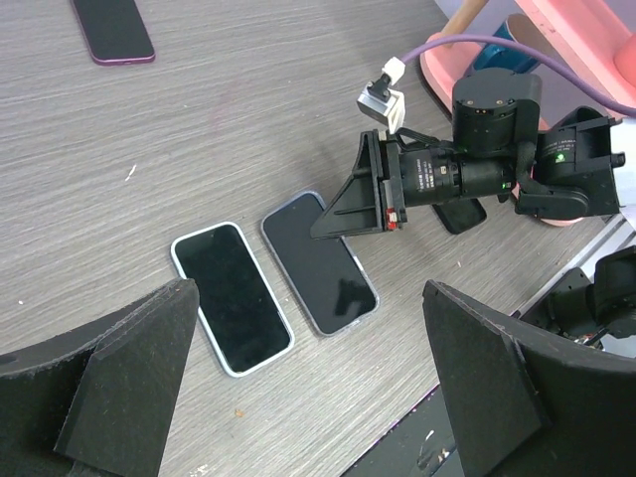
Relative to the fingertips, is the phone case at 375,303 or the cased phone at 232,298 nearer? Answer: cased phone
